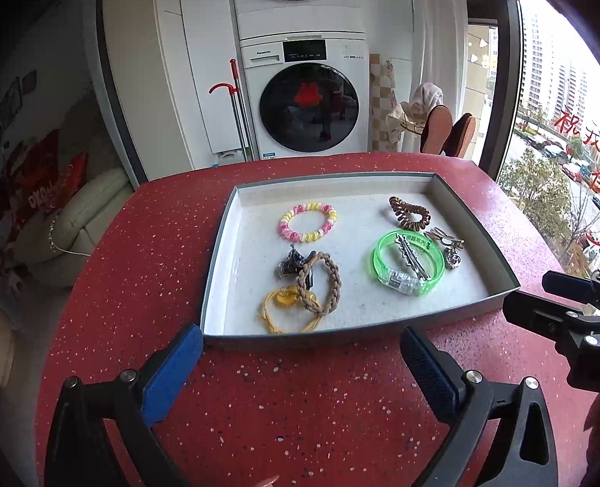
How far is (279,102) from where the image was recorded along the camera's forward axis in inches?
40.07

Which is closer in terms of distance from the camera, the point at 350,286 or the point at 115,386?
the point at 115,386

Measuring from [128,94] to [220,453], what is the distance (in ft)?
3.800

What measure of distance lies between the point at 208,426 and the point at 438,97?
1.168 meters

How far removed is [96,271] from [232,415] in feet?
1.021

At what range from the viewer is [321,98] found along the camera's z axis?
1.004m

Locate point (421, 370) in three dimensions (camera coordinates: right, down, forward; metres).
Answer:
(0.051, 0.052, 0.079)

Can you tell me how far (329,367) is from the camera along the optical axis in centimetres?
16.5

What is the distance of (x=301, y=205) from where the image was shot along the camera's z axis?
0.299m

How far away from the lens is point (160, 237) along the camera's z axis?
0.990 ft

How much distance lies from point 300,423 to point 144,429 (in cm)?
13.1

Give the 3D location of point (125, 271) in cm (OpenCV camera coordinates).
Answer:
(-24.1, 3.4, 26.0)

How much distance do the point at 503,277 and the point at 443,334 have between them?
9.5 cm

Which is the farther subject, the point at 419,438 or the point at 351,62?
the point at 351,62

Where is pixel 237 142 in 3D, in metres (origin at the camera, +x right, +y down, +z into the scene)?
(-0.343, -0.561, 1.187)

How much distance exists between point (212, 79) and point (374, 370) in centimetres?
129.3

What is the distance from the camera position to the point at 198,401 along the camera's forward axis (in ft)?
0.482

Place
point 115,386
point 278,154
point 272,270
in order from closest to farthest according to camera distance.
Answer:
point 115,386
point 272,270
point 278,154

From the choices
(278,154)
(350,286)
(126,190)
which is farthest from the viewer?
(278,154)

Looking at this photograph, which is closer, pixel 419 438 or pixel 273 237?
pixel 419 438

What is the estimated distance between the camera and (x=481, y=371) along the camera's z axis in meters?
0.137

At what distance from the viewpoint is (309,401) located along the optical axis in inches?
5.76

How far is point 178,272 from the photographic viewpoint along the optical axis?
250 mm
